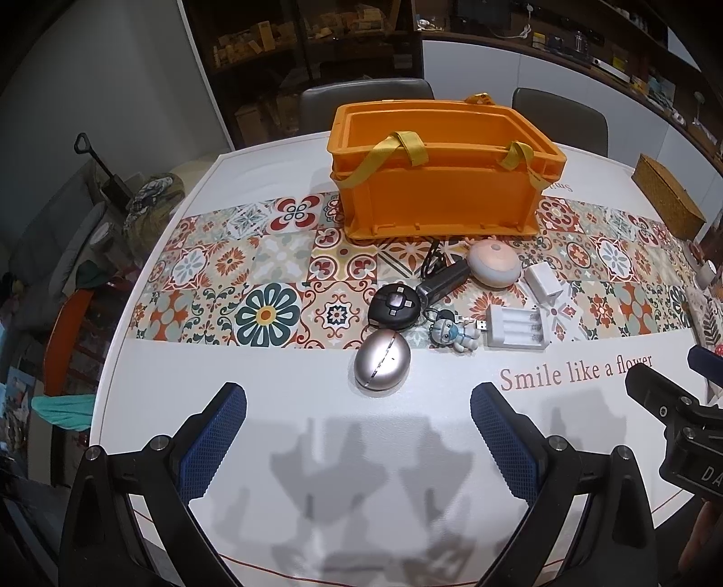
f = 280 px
Question: Give the range difference of point column 207, row 310 relative to the empty orange crate at column 441, row 170.
(1) 2.2 inches
(2) 3.3 inches
Answer: 2

Question: Which lies at a shorter distance from the camera: point column 215, row 155 or point column 280, row 461?
(1) point column 215, row 155
(2) point column 280, row 461
Answer: 2

Question: Depth reading at point column 186, row 229?
(1) 18.8 inches
(2) 10.3 inches
Answer: 1

Question: farther from camera: point column 537, row 228 than point column 377, row 467?
(1) Yes
(2) No
Answer: 1

Question: Is the separation between point column 336, row 364 and the camera under 16 inches?
(1) No
(2) Yes
Answer: 2

Question: distance point column 207, row 310 and the empty orange crate at column 441, row 170
(1) 14.1 inches
(2) 7.0 inches
(3) 3.5 inches
Answer: 1

Question: Between point column 377, row 467 and point column 537, row 228, how far is it?
(1) 14.9 inches
(2) 52.9 inches
(3) 7.9 inches
(4) 28.1 inches
Answer: 1

